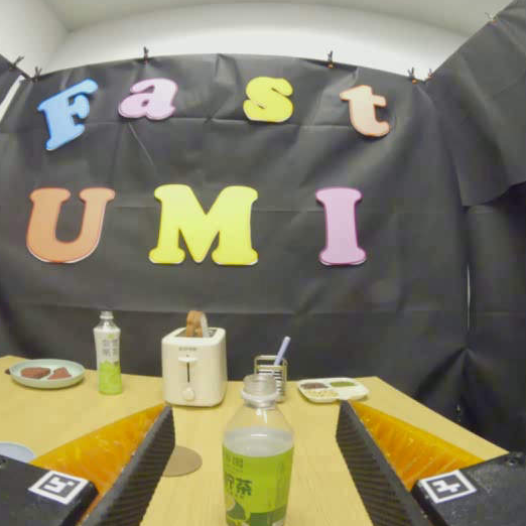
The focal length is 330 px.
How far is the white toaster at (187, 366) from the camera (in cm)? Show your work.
Physical span ≈ 13.6 cm
Opposite edges: (162, 366), (226, 366)
Span in pixels = 226 − 162 = 64 px
Depth = focal length × physical span ÷ span in pixels = 330 × 13.6 ÷ 64 = 70.1 cm
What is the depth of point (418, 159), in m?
0.98
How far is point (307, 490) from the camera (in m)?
0.32
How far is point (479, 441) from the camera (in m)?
0.37
